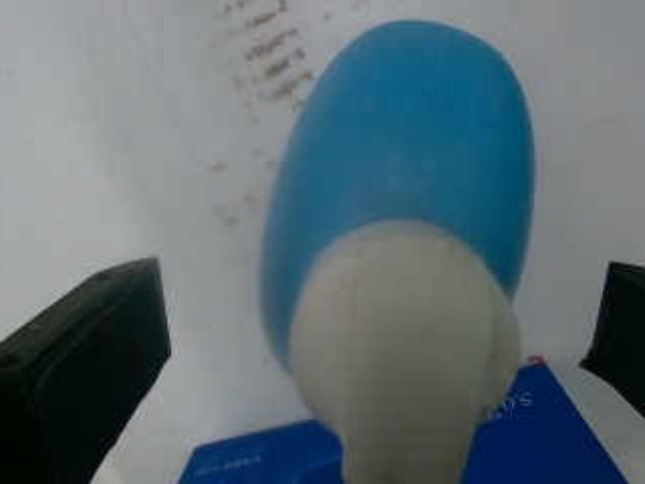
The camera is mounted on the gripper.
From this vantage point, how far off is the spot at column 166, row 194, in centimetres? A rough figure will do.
Around 25 cm.
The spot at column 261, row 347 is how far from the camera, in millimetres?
About 281 mm.
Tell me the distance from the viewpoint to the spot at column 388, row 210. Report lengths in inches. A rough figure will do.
The camera is 3 in from the spot at column 388, row 210.
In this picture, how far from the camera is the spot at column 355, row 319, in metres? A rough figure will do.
About 0.06 m from the camera.
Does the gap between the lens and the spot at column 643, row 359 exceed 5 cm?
Yes.
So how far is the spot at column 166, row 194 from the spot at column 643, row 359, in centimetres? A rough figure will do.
roughly 23 cm
